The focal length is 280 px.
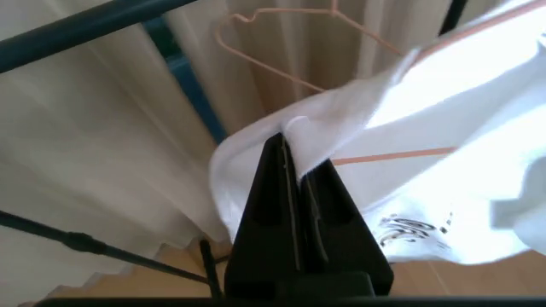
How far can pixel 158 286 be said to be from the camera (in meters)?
1.340

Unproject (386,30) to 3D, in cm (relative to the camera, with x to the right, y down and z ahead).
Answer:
(26.2, -28.1, 61.9)

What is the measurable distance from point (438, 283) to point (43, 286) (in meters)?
1.595

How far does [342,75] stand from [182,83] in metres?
0.421

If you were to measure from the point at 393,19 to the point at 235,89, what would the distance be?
1.249ft

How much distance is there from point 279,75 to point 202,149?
308 mm

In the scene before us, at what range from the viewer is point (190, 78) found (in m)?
0.580

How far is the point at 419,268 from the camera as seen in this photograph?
1.142 m

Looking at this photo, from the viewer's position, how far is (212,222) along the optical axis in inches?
46.66

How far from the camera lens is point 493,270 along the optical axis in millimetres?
1093

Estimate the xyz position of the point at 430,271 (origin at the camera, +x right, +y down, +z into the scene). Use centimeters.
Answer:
(65.7, 48.2, 112.8)

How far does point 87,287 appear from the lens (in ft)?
4.480

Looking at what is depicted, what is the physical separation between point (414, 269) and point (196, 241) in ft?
3.273

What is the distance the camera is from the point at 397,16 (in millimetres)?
590

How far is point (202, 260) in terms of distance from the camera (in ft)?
4.385

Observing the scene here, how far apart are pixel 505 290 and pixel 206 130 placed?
1.264 metres

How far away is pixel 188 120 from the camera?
679 mm

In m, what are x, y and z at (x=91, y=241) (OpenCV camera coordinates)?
(-0.369, 0.180, 0.567)
